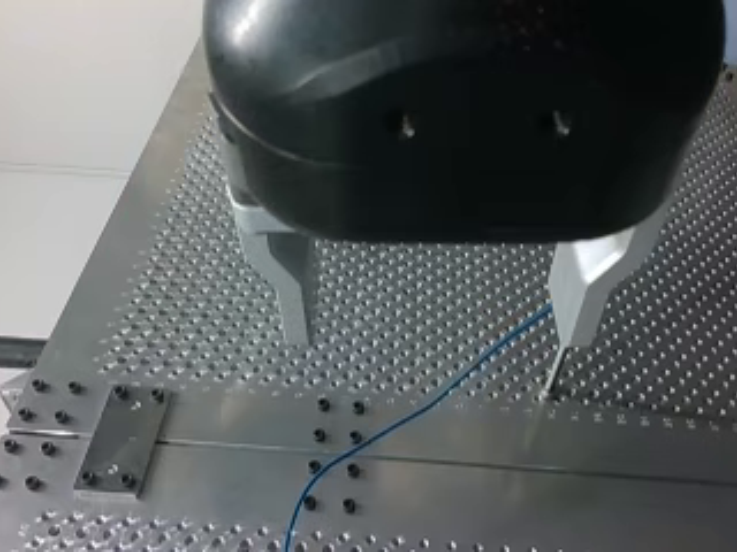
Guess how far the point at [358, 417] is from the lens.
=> Looks like 59.1 cm.
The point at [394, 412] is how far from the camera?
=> The depth is 59.5 cm.
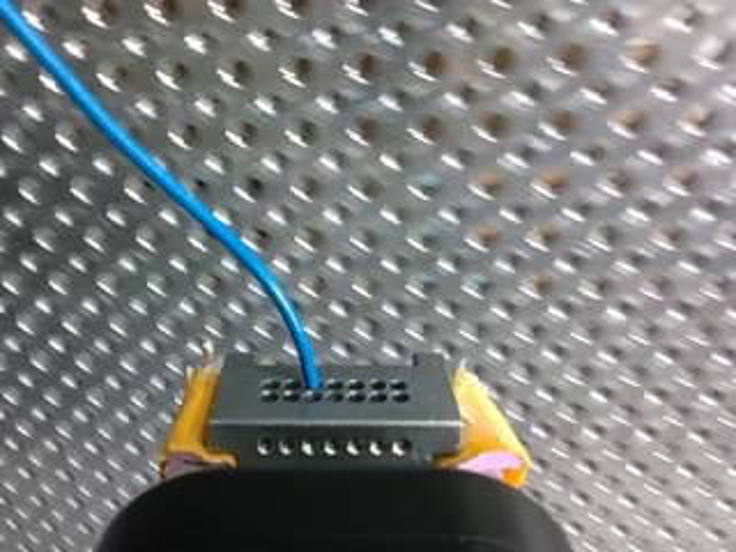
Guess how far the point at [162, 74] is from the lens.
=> Looks like 22.1 cm.
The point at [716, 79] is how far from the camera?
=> The depth is 21.1 cm.
